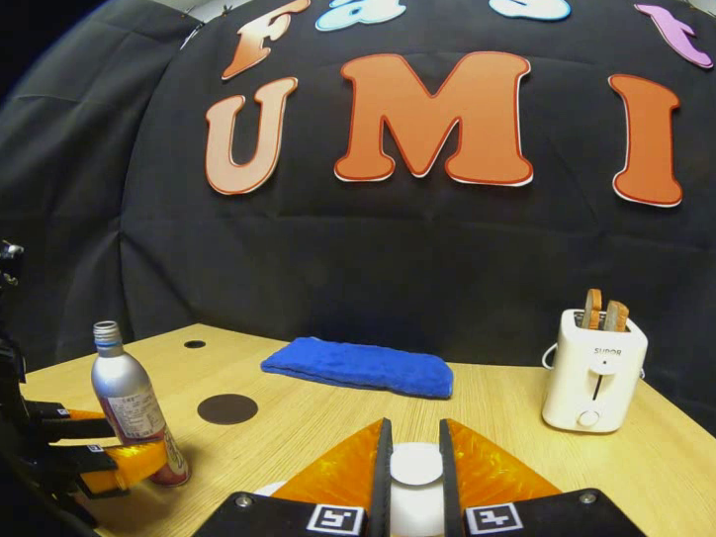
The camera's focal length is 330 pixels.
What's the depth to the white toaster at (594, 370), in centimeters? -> 27.8 centimeters
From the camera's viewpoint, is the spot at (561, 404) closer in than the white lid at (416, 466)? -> no
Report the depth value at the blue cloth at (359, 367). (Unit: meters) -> 0.554 meters
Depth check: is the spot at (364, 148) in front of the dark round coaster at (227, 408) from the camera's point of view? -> no
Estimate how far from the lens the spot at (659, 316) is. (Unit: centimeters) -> 38.6 centimeters
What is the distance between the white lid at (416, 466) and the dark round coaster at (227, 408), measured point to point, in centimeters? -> 42.6 centimeters
